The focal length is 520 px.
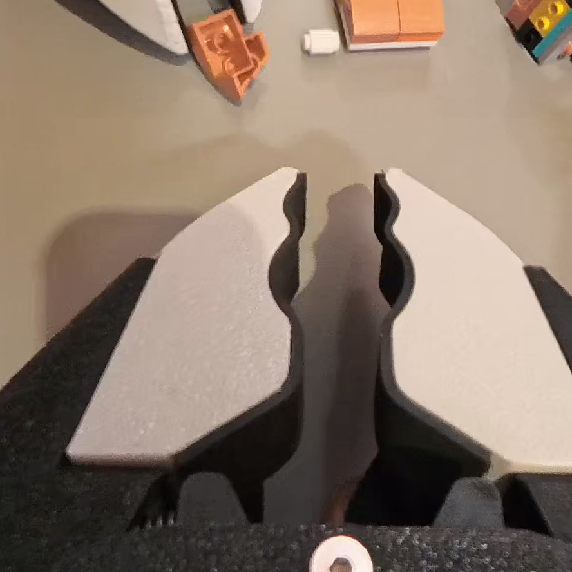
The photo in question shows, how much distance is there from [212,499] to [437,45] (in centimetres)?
16.6

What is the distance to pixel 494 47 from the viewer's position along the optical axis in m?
0.17

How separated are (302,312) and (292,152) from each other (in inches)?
1.96

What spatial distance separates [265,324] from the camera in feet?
0.28

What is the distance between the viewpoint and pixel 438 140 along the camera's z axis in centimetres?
16.5

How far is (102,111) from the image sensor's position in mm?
156

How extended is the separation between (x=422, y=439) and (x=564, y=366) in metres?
0.02

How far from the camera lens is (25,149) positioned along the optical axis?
5.98 inches

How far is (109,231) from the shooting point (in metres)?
0.15

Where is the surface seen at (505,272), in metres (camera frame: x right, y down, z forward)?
(0.040, -0.003, 0.090)

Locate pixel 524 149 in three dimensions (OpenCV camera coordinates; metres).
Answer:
(0.084, -0.048, 0.168)

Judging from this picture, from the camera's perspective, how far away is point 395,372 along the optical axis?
7.6 centimetres

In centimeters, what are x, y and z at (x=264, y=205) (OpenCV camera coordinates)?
(-0.4, -1.8, 11.0)

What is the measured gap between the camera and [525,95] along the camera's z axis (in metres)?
0.17

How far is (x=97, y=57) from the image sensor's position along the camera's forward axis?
0.519 feet
